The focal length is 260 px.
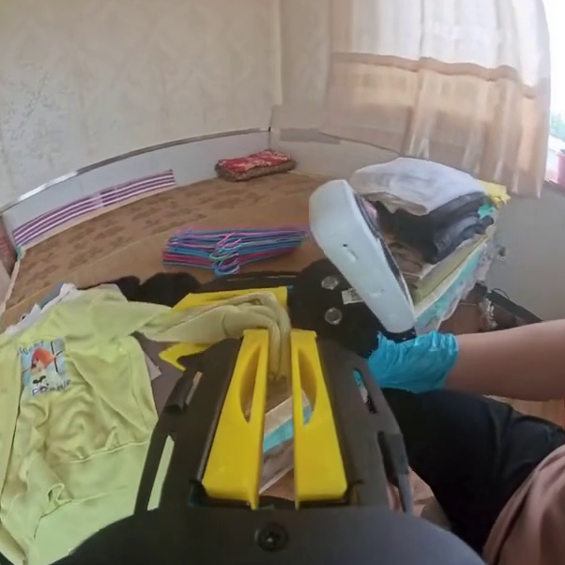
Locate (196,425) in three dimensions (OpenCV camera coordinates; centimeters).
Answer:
(-2.6, 4.2, 6.9)

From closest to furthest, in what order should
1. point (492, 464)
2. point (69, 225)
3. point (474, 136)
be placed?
point (492, 464)
point (474, 136)
point (69, 225)

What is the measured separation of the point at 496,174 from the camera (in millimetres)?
1054

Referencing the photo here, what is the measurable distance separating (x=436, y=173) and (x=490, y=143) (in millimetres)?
898

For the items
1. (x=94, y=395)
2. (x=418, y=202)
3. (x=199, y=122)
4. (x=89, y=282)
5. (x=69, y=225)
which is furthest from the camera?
(x=199, y=122)

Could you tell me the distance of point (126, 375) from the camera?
1.336 feet

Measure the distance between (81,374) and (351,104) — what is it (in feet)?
6.700

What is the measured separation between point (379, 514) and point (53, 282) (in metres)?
1.287

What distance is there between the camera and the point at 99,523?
0.717 feet

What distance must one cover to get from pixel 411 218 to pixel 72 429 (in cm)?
78.4

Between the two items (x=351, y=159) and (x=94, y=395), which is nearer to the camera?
(x=94, y=395)

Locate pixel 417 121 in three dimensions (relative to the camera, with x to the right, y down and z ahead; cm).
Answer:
(76.2, -96.1, 129.1)

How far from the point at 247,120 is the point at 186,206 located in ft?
3.879

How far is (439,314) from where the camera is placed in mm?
714

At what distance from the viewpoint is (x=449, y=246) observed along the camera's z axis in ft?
1.866

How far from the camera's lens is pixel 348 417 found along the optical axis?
0.072 meters

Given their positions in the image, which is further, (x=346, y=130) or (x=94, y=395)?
(x=346, y=130)

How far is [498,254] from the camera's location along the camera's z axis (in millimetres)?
1291

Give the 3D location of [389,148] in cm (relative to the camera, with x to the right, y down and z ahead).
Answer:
(65.8, -86.1, 150.5)

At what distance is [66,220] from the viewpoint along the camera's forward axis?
145.5cm

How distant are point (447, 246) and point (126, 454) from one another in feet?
2.469

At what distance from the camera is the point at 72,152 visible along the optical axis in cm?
135.3

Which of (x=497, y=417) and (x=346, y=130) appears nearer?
(x=497, y=417)
